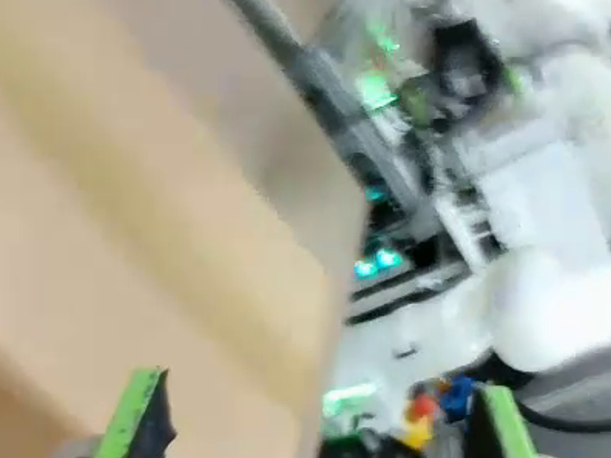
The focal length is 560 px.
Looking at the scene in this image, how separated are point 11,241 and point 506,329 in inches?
24.74

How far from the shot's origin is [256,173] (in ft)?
2.20

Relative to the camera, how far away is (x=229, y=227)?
0.38 metres

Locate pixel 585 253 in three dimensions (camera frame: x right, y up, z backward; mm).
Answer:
(985, -80, -1806)

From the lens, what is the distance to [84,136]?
29.7cm

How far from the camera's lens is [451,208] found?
1816mm

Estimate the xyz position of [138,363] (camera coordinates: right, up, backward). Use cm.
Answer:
(-8.2, -6.5, -26.0)

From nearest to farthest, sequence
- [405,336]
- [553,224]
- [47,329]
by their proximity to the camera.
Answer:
[47,329] < [405,336] < [553,224]

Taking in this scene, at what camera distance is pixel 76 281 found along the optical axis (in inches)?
9.85

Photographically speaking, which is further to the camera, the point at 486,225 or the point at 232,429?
the point at 486,225

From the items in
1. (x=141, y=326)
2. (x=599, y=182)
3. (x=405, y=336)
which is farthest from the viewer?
(x=599, y=182)

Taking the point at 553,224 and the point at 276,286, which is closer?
the point at 276,286

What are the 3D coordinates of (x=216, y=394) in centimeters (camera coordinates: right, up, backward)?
(-4.9, -9.1, -29.6)

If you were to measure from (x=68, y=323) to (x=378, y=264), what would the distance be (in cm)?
211.9

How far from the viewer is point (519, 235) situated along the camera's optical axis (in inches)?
74.16

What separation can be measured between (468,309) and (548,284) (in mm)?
119

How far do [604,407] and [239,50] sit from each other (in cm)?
281.3

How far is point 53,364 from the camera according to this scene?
21.9 cm

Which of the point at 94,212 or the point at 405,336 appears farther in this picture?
the point at 405,336

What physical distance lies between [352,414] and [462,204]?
1.22m

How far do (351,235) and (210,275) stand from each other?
503 millimetres

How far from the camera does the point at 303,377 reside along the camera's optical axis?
1.219ft

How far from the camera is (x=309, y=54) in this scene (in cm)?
156.9
